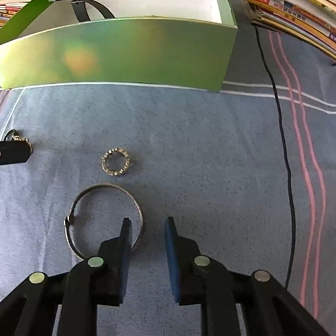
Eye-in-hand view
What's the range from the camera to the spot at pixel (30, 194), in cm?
14.2 centimeters
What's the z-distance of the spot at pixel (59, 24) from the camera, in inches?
9.3 inches
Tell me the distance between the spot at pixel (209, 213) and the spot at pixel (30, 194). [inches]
5.9 inches
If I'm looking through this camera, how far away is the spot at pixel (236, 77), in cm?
18.4 centimeters
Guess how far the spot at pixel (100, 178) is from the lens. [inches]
5.8 inches
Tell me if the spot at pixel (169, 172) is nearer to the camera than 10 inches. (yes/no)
yes
